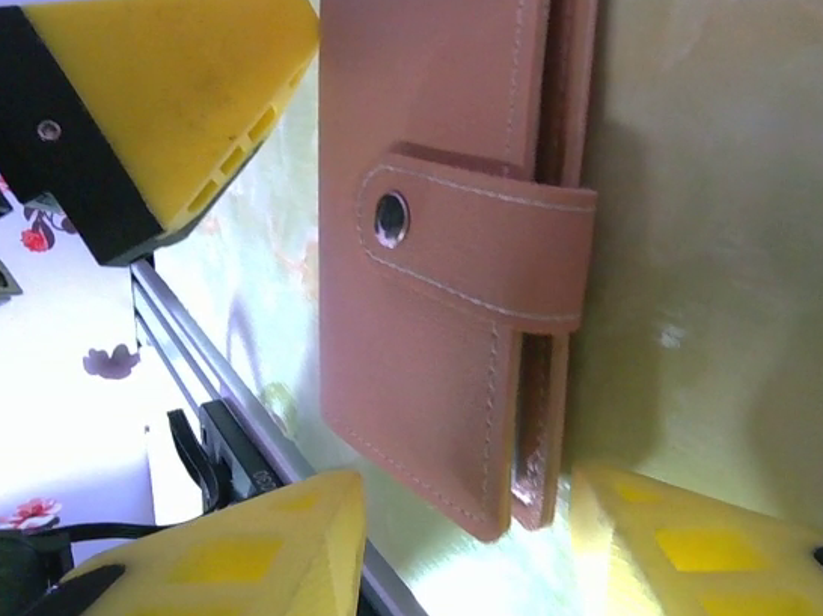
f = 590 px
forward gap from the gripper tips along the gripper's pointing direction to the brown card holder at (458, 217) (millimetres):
23
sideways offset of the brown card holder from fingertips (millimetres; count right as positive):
-1
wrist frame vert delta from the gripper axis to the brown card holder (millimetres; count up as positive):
38
